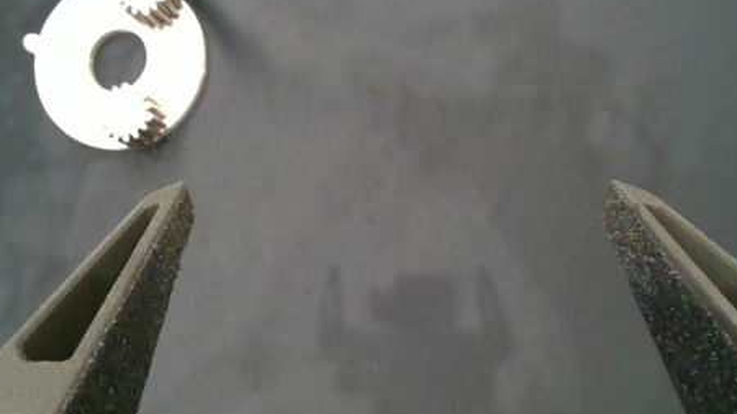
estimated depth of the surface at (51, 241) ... 404 mm
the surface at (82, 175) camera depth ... 407 mm
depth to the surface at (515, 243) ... 374 mm
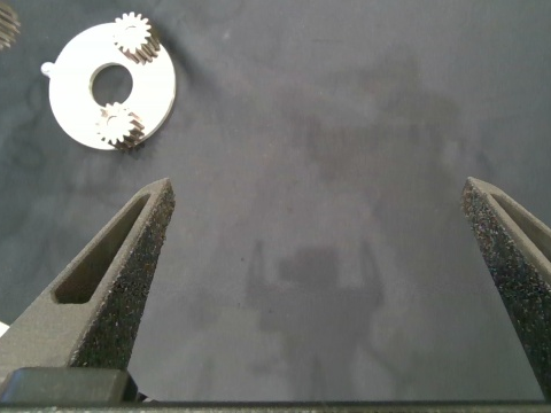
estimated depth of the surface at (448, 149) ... 365 mm
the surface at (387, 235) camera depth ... 365 mm
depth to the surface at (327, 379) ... 360 mm
